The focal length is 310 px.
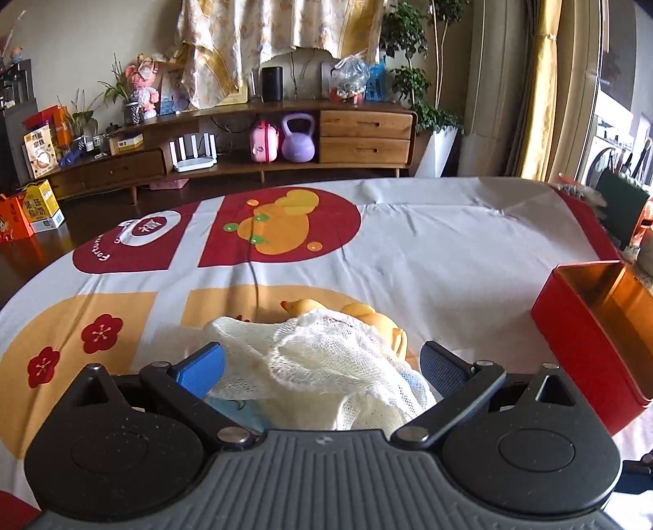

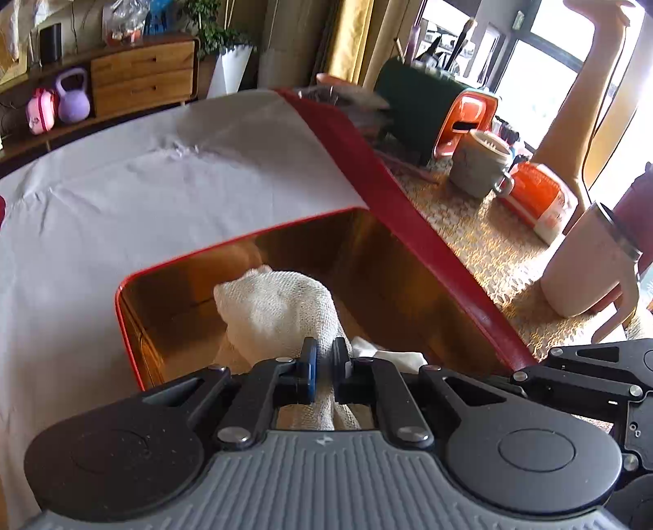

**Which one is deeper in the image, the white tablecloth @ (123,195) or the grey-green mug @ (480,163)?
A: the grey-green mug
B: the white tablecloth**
A

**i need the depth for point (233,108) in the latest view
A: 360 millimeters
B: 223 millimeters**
A

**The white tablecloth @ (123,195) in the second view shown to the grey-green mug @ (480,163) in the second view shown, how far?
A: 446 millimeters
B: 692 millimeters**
A

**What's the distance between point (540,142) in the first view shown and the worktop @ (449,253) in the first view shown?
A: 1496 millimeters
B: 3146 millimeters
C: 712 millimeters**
A

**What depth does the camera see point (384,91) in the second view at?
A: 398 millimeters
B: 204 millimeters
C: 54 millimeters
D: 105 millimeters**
A

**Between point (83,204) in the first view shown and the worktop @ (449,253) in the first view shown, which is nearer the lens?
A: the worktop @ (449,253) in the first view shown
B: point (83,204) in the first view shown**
A

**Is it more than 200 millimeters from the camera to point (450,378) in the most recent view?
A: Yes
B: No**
B

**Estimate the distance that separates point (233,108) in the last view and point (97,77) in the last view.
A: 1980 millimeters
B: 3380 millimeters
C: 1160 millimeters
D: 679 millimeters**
C

